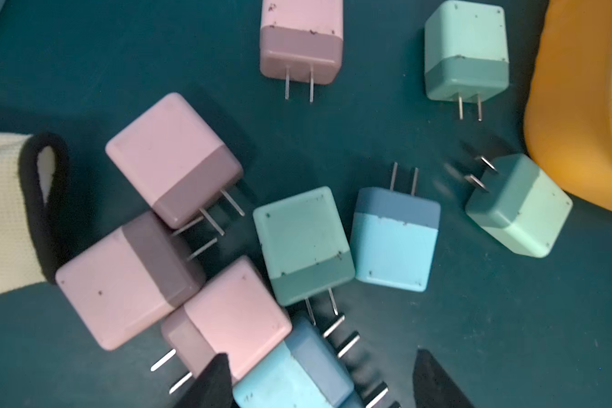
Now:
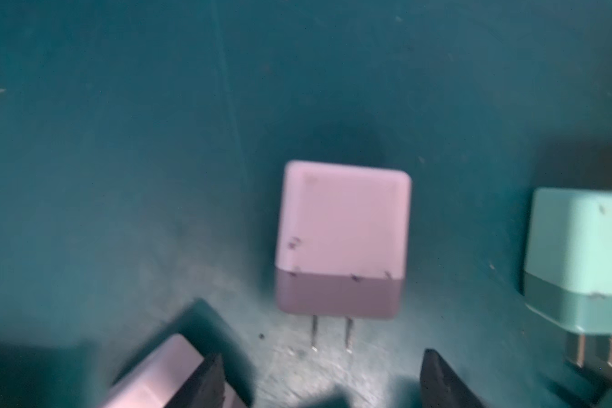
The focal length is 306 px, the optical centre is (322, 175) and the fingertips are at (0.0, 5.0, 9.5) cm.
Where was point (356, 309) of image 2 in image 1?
[314, 54]
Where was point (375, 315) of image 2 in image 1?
[327, 60]
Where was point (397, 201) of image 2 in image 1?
out of view
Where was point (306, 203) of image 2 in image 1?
out of view
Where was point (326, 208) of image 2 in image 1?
out of view
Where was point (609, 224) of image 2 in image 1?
[461, 15]
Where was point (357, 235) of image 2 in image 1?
[312, 7]
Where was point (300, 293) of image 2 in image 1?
[277, 40]
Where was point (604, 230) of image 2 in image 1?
[458, 18]
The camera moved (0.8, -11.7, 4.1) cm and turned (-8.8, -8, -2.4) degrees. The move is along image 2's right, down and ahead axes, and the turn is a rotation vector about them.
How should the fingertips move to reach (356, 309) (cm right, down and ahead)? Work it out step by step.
Match in image 1: (314, 54)
Lens distortion: small
Corrected for the turn = (314, 54) rotated by (8.8, 8, 2.4) degrees = (365, -5)
Disparity in y = -5 - 309 = -314 px
Pixels from centre = -5 - 175 = -180 px
Depth = (focal length × move down - pixels from centre × move ahead) / disparity = (306 × (-11.7) - (-180) × 4.1) / (-314) = (-3580.2 - (-738)) / (-314) = -2842.2 / (-314) = 9.1 cm
Right of the camera ≈ 1.0 cm
Down from the camera ≈ 3.7 cm
Offset = (right, down, depth) - fingertips = (1.0, 3.7, 9.1) - (0.0, 5.0, 9.5) = (1.0, -1.3, -0.4) cm
Between the fingers? maybe
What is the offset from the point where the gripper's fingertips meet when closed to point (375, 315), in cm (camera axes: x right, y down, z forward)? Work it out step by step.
Match in image 1: (327, 60)
Lens distortion: small
Corrected for the turn = (327, 60) rotated by (8.8, 8, 2.4) degrees = (379, 2)
Disparity in y = 2 - 315 = -313 px
Pixels from centre = 2 - 175 = -173 px
Depth = (focal length × move down - pixels from centre × move ahead) / disparity = (306 × (-11.7) - (-173) × 4.1) / (-313) = (-3580.2 - (-709.3)) / (-313) = -2870.9 / (-313) = 9.2 cm
Right of the camera ≈ 1.6 cm
Down from the camera ≈ 3.9 cm
Offset = (right, down, depth) - fingertips = (1.6, 3.9, 9.2) - (0.0, 5.0, 9.5) = (1.6, -1.1, -0.3) cm
Between the fingers? maybe
